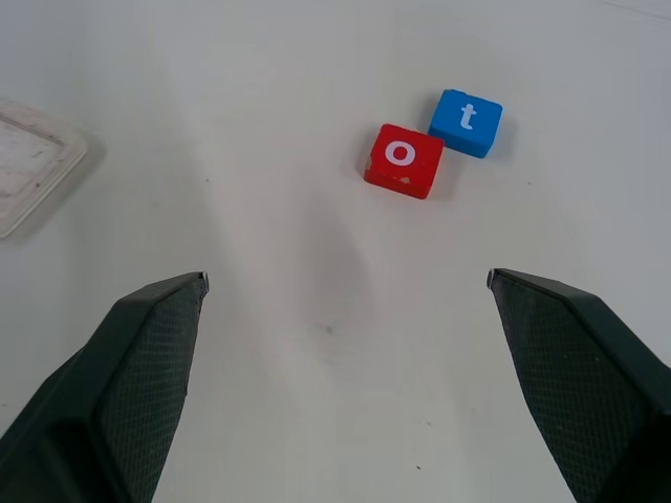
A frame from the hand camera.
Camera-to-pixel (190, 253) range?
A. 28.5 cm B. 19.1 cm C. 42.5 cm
B

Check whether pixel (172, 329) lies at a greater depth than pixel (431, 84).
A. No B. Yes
A

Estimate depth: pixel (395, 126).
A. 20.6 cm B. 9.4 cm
A

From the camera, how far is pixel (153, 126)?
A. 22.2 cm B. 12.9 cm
A

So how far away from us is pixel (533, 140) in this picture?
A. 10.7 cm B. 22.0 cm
B

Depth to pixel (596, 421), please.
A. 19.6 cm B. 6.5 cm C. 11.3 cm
B

